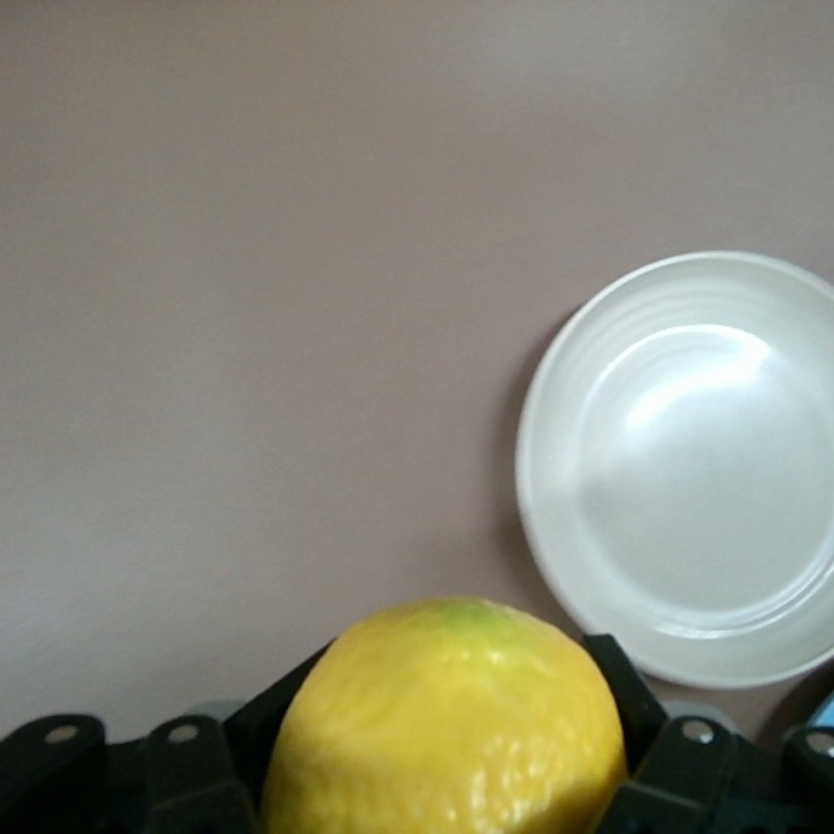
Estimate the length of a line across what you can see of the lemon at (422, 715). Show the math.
Physical size ~ 5.3 cm
Endpoints: (285, 715), (617, 715)
Apparent size = 617 - 285 = 332 px
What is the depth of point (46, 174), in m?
0.292
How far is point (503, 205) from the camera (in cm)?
32.4
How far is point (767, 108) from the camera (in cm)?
35.1
